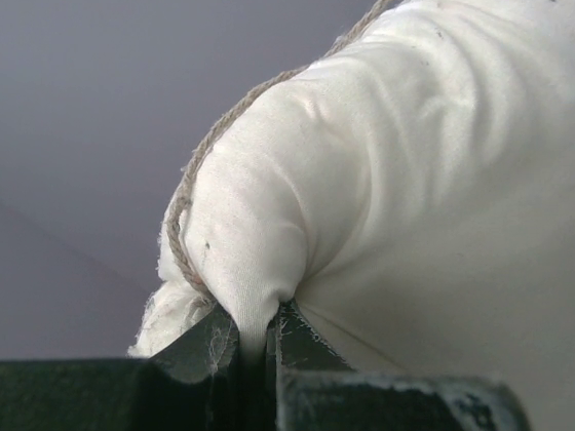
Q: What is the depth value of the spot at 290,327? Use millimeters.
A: 94 mm.
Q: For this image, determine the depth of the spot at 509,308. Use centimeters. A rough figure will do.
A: 15 cm.
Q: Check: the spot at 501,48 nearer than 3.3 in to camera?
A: No.
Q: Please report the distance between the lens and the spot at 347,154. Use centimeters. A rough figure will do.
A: 13 cm.
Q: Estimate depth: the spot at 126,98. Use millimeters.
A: 527 mm.
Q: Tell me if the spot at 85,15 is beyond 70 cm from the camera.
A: No.
